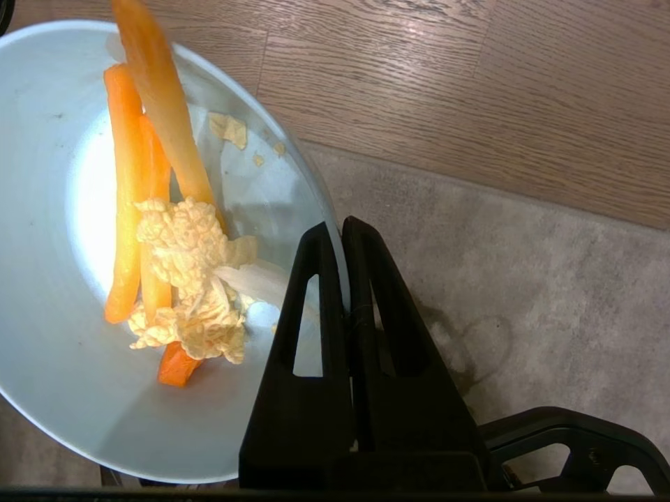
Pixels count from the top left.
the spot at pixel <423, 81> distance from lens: 66.7 cm
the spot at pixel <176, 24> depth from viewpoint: 67.0 cm
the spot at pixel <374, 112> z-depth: 68.4 cm
